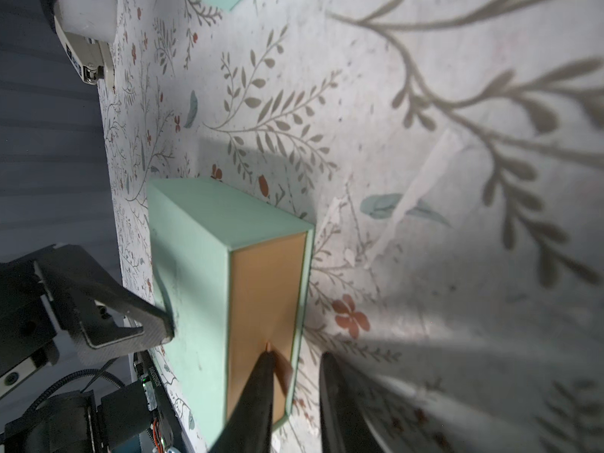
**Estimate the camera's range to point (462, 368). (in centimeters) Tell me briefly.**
By my estimate, point (462, 368) is 6.4 cm from the camera.

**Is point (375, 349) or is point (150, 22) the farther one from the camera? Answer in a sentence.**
Comparing how far point (375, 349) and point (150, 22) are from the camera, the farther is point (150, 22).

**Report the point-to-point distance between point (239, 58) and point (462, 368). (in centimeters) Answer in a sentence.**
In the real scene, point (239, 58) and point (462, 368) are separated by 13.4 cm, point to point.

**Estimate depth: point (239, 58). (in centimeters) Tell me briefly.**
The range from the camera to point (239, 58) is 11.4 cm.

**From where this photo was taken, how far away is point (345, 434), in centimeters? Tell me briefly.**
Point (345, 434) lies at roughly 6.3 cm from the camera.

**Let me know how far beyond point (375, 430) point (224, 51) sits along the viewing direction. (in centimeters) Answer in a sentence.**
The depth of point (224, 51) exceeds that of point (375, 430) by 6.0 cm.

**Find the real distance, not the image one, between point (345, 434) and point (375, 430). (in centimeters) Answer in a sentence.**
A string stretched from point (345, 434) to point (375, 430) would measure 0.7 cm.

